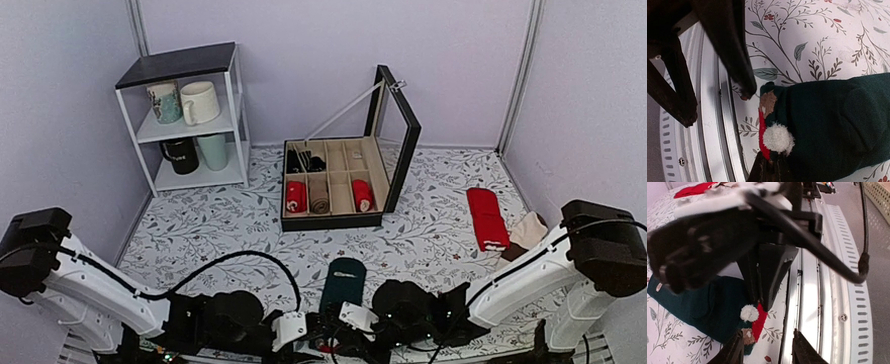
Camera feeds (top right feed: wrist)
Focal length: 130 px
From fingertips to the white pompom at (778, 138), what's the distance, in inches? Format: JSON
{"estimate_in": 1.1}
